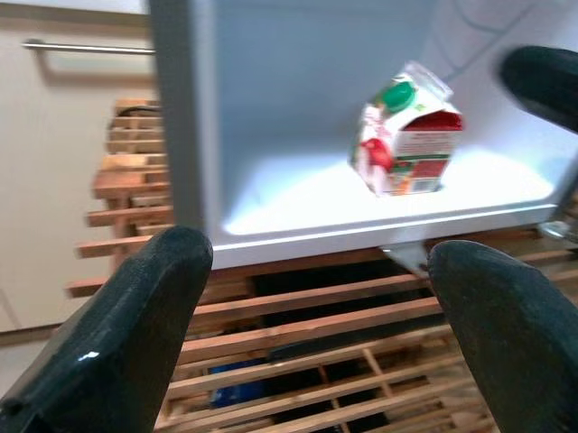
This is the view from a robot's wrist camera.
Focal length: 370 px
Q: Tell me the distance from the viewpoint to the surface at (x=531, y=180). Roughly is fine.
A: Estimated at 40 centimeters.
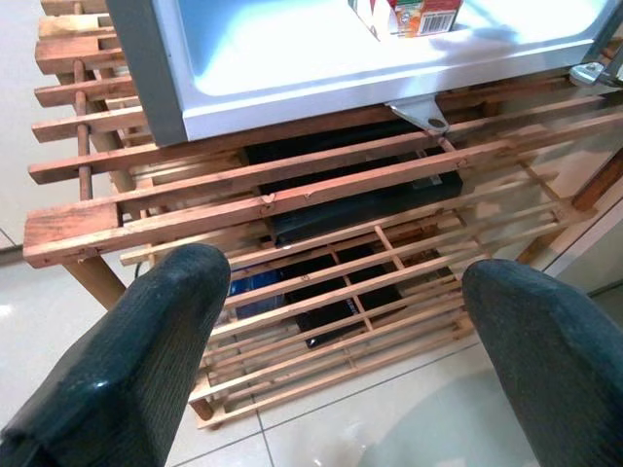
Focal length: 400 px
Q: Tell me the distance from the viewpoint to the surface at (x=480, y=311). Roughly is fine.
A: Estimated at 10 centimeters.
